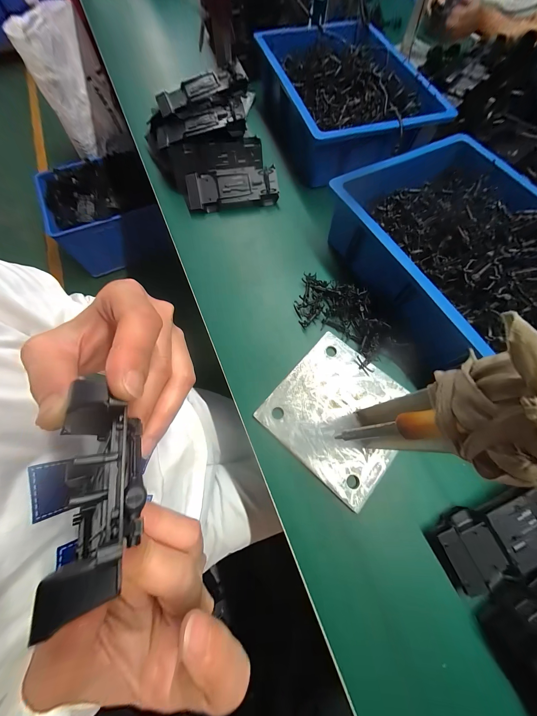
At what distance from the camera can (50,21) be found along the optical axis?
43.97 inches

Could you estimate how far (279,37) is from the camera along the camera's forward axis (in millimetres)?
608

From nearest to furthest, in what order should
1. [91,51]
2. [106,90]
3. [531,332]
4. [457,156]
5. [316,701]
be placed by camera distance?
[531,332] < [457,156] < [316,701] < [91,51] < [106,90]

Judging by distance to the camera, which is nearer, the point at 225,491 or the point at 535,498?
the point at 535,498

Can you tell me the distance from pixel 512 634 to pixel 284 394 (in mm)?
364

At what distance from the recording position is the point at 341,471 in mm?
337

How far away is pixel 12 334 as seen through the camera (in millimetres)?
205

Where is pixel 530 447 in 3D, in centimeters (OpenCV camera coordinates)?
(14.3, 4.9, 12.9)

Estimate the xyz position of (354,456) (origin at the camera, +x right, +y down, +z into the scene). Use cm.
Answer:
(12.6, 14.4, 34.4)

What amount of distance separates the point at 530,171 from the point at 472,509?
0.69 metres

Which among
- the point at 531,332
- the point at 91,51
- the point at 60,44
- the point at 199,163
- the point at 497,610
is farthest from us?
the point at 91,51

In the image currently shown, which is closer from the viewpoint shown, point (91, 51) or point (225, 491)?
point (225, 491)

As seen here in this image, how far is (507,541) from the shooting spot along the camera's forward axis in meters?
0.29

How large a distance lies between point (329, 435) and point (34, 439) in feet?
1.09

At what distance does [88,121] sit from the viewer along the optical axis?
136.9cm

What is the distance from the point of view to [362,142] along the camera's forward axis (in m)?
0.47

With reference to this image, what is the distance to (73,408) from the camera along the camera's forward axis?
0.10 m

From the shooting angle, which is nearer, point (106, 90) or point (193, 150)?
point (193, 150)

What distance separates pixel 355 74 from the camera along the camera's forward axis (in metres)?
0.55

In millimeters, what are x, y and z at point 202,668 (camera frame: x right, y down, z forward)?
(-25, 116, 89)

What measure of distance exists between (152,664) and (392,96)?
920mm

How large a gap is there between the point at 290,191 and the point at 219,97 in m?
0.23

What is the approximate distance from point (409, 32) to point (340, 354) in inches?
45.35
